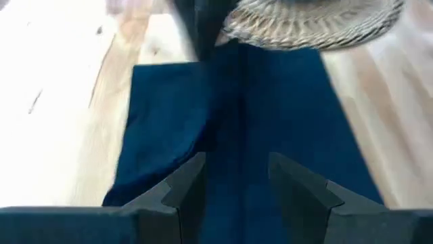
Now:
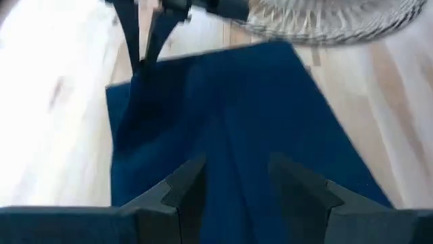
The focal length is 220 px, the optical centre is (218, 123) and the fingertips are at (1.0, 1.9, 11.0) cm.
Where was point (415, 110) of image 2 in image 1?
[401, 112]
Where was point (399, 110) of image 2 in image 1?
[385, 111]
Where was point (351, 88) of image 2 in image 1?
[337, 90]
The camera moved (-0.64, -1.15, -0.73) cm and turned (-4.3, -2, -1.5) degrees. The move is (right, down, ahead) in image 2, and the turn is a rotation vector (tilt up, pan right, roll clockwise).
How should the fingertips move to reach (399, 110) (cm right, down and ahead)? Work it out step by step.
Same point in image 1: (385, 111)
Lens distortion: small, but the parallax is too slight for a reliable depth
Depth by eye ≈ 24.7 cm
Right of the camera ≈ 20.7 cm
Down from the camera ≈ -1.5 cm
From the fingertips = (right, down, depth) − fingertips = (20.7, -1.5, 24.7) − (1.0, 1.9, 11.0) = (19.7, -3.4, 13.7) cm
Between the fingers? no
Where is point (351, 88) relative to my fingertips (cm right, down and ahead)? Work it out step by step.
Same point in image 1: (337, 90)
Lens distortion: small, but the parallax is too slight for a reliable depth
Depth by eye ≈ 26.3 cm
Right of the camera ≈ 16.1 cm
Down from the camera ≈ -4.2 cm
From the fingertips = (right, down, depth) − fingertips = (16.1, -4.2, 26.3) − (1.0, 1.9, 11.0) = (15.1, -6.1, 15.3) cm
Between the fingers? no
